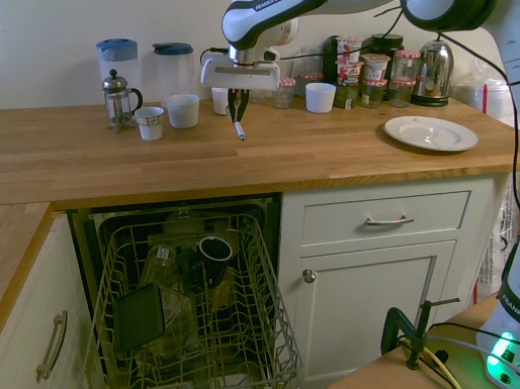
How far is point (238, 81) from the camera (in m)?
1.01
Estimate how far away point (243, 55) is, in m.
0.96
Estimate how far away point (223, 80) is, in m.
1.01
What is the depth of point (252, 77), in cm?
101.5
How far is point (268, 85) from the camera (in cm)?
103.1
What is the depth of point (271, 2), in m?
0.76
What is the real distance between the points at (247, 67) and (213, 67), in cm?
8.1
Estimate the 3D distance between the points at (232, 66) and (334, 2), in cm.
34.2
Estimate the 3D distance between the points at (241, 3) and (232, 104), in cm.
29.6
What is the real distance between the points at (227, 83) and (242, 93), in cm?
5.1
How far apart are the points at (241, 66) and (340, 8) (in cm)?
31.8
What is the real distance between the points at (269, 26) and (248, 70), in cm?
23.4
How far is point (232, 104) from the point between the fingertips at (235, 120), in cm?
5.3
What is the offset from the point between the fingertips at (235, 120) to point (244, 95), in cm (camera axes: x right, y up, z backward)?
2.3, 6.2, 4.1
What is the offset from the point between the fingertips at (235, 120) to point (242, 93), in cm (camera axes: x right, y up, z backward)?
1.8, 6.7, 4.4
